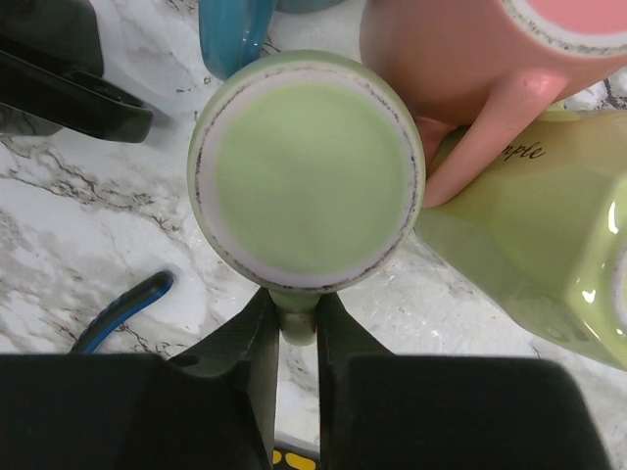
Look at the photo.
1. In the camera's frame, what displacement brings the mug at 306,166 to where the handle at 233,26 is? Give left/right, up/down and forward/back.
left: 2.3 centimetres; up: 4.8 centimetres; forward: 2.1 centimetres
2. Would a finger opening of 14 centimetres be wide enough for the mug?
yes
